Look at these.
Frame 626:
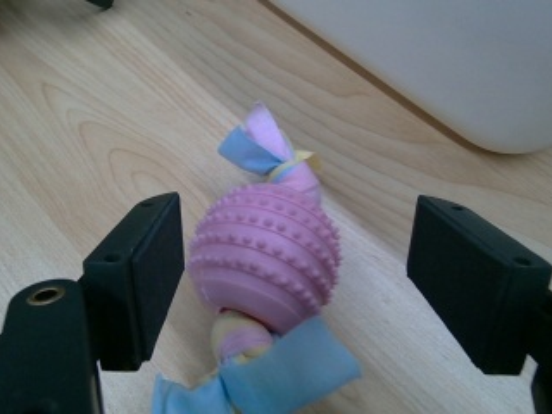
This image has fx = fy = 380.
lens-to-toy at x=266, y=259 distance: 0.119 m
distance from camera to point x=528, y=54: 0.148 m
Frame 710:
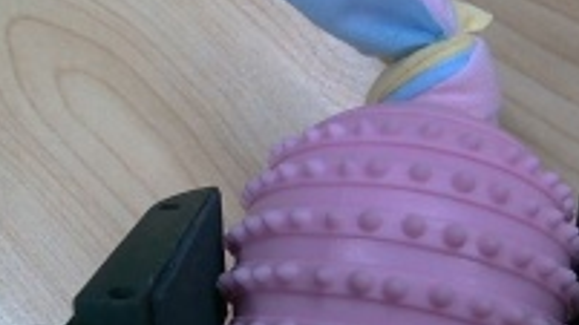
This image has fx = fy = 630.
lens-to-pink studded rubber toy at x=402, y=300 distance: 0.072 m
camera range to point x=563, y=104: 0.158 m
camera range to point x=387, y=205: 0.077 m
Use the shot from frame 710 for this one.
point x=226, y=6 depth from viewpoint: 0.175 m
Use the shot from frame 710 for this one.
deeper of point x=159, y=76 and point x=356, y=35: Point x=159, y=76
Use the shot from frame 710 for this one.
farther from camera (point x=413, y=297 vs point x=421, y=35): Point x=421, y=35
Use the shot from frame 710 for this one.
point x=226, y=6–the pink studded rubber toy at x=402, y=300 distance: 0.121 m
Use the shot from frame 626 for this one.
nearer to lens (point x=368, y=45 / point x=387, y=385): Point x=387, y=385
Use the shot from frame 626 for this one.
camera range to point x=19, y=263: 0.174 m
